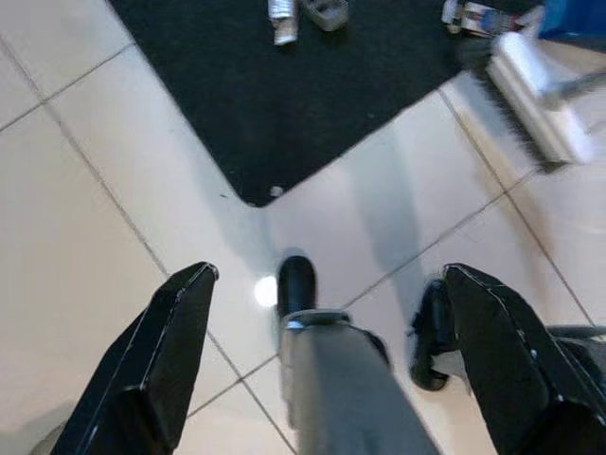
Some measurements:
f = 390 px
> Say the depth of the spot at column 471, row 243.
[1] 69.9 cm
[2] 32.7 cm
[1]
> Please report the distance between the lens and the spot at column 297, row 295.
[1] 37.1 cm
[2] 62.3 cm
[2]
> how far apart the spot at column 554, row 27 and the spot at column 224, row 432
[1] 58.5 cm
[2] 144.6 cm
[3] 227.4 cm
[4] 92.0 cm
[4]
